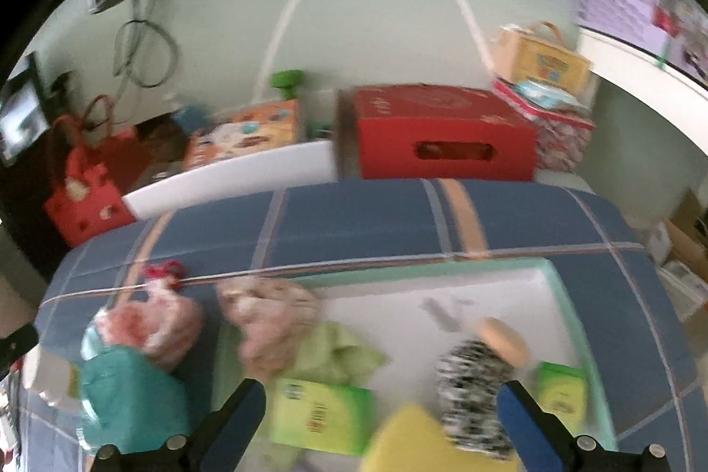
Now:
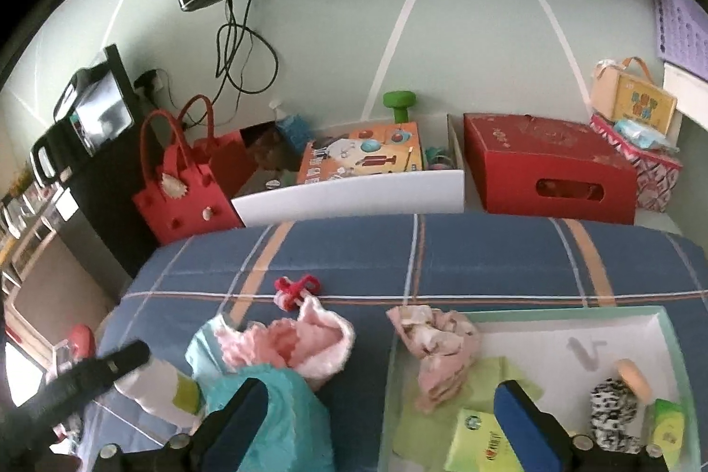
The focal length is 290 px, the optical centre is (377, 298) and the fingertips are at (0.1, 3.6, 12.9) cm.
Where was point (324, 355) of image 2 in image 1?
[160, 331]
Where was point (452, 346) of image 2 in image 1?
[271, 313]
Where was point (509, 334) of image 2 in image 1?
[353, 298]
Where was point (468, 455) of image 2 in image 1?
[291, 426]
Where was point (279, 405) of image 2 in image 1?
[118, 379]
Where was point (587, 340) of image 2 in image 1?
[448, 300]
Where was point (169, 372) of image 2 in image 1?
[63, 365]
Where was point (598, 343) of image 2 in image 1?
[462, 302]
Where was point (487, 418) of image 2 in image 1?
[313, 387]
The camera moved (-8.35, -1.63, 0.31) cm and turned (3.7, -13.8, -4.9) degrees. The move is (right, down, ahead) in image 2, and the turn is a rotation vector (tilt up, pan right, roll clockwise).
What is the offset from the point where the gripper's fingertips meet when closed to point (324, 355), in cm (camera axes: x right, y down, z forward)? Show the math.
Match in image 1: (160, 331)
Lens distortion: too large to triangulate
Estimated depth ≈ 20.8 cm
Right of the camera = (x − centre x) × depth / focal length = (324 − 377) × 20.8 / 290 = -3.8 cm
Down from the camera = (y − centre y) × depth / focal length = (355 − 298) × 20.8 / 290 = 4.1 cm
Offset = (right, down, depth) − fingertips = (-3.8, 4.1, 20.8) − (0.1, 3.6, 12.9) = (-3.9, 0.5, 7.9) cm
Would closing now pinch that exact spot? no
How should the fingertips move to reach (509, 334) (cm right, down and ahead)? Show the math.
Match in image 1: (353, 298)
Lens distortion: too large to triangulate
Estimated depth ≈ 24.9 cm
Right of the camera ≈ 12.3 cm
Down from the camera ≈ 3.3 cm
Offset = (right, down, depth) − fingertips = (12.3, 3.3, 24.9) − (0.1, 3.6, 12.9) = (12.2, -0.3, 12.0) cm
Would closing now pinch that exact spot? no
